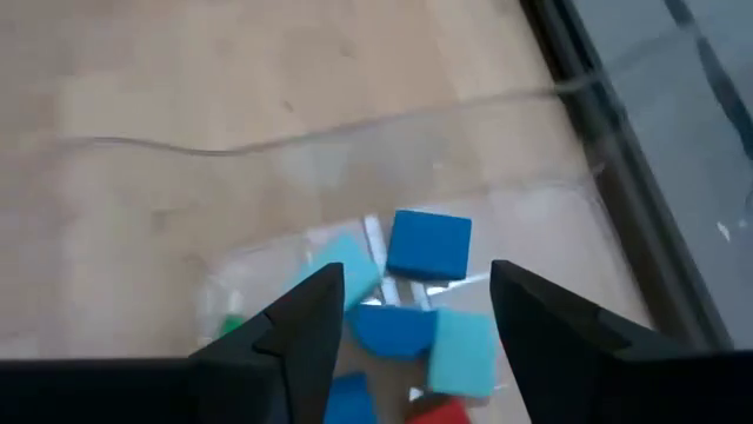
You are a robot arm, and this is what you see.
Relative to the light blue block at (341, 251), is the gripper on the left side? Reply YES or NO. NO.
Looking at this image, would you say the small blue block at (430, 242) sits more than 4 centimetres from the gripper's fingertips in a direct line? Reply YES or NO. YES.
